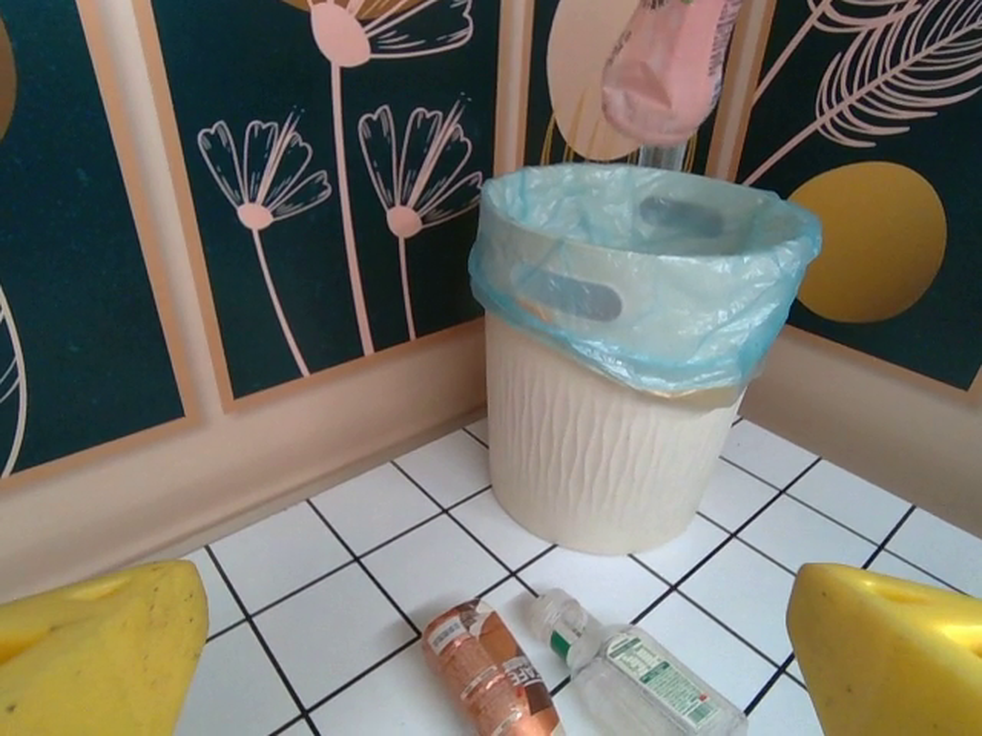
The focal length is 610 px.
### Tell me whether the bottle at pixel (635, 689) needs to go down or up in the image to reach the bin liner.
up

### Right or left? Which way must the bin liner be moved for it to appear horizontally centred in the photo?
left

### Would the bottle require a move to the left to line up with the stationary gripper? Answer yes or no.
Yes

